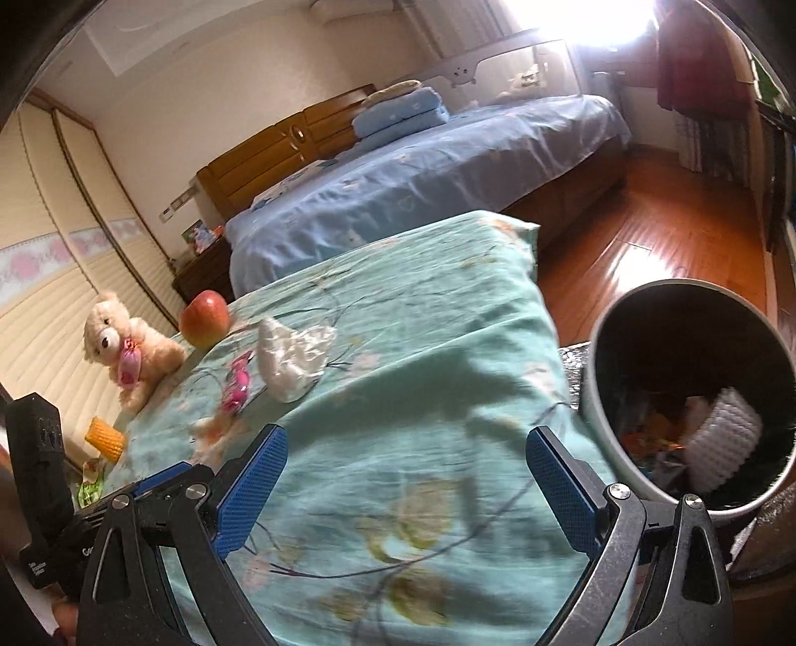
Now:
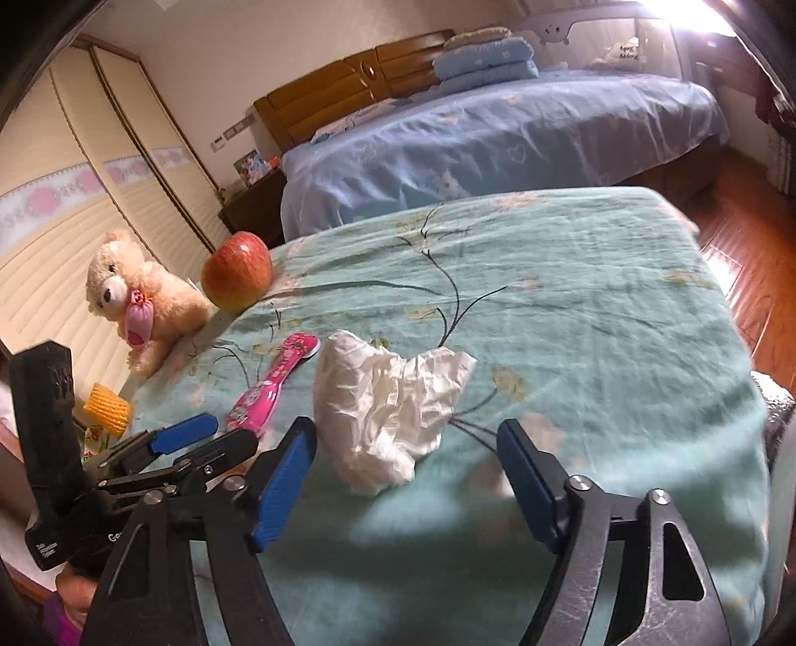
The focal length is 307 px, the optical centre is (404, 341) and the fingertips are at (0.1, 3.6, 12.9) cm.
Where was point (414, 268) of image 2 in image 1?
[317, 298]
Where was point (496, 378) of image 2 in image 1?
[350, 340]
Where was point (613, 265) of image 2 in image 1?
[429, 268]
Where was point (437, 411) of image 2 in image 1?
[315, 354]
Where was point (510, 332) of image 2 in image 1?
[362, 318]
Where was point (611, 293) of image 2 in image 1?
[421, 284]
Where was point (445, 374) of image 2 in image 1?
[318, 337]
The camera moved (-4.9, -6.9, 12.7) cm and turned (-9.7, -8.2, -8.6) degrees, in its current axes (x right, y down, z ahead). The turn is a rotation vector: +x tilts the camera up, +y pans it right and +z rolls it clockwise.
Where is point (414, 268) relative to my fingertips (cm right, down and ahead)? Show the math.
Same point in image 1: (317, 298)
Lens distortion: too large to triangulate
Estimated depth ≈ 23.3 cm
Right of the camera ≈ 0.8 cm
Down from the camera ≈ -5.7 cm
From the fingertips = (right, down, depth) - fingertips = (0.8, -5.7, 23.3) - (0.1, 3.6, 12.9) = (0.7, -9.3, 10.4) cm
Between the fingers? no
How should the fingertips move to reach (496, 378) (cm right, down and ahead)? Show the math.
Same point in image 1: (350, 340)
Lens distortion: small
Without the rotation = (350, 340) rotated by (9.7, 8.2, 8.6) degrees = (399, 283)
Disparity in x = 399 - 496 = -97 px
Pixels from centre = 399 - 404 = -5 px
Depth = (focal length * move right - pixels from centre * move ahead) / disparity = (307 * (-4.9) - (-5) * 12.7) / (-97) = (-1504.3 - (-63.5)) / (-97) = -1440.8 / (-97) = 14.9 cm
Right of the camera ≈ 4.6 cm
Down from the camera ≈ 1.9 cm
From the fingertips = (right, down, depth) - fingertips = (4.6, 1.9, 14.9) - (0.1, 3.6, 12.9) = (4.5, -1.7, 2.0) cm
Between the fingers? no
